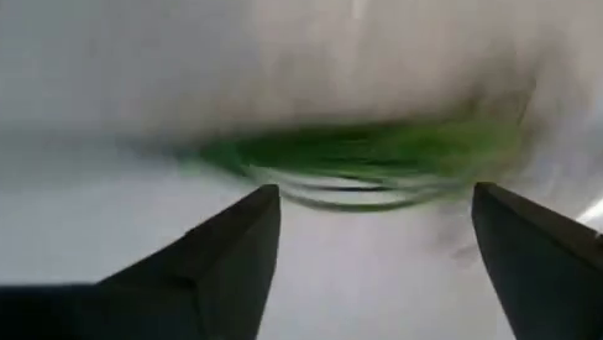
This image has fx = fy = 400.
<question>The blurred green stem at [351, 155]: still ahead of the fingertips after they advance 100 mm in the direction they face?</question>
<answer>no</answer>
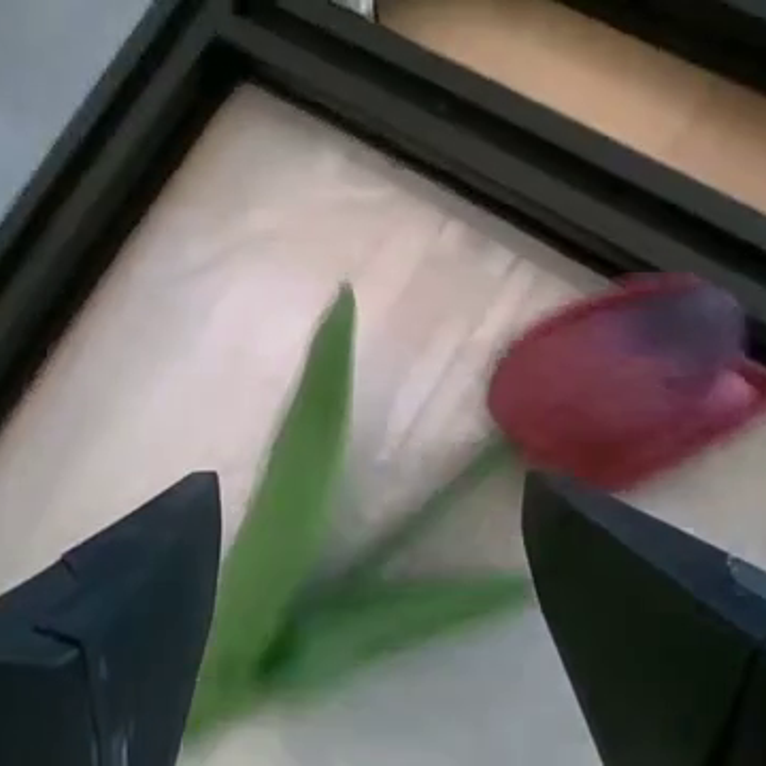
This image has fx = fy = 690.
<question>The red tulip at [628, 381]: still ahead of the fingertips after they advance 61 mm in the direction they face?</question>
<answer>no</answer>
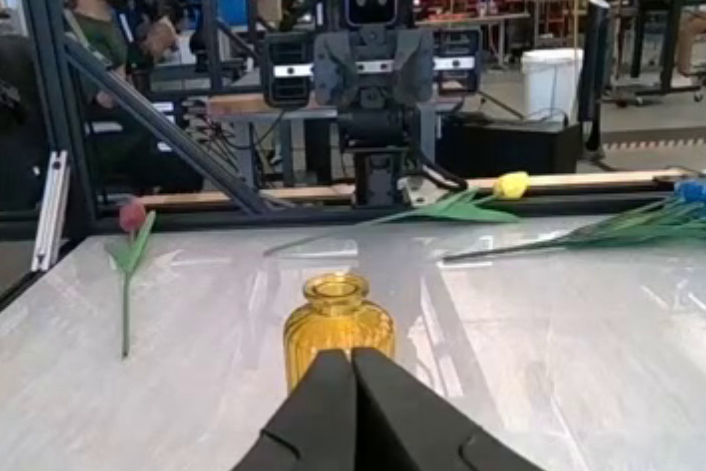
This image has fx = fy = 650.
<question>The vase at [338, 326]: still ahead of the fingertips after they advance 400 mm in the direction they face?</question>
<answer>no</answer>
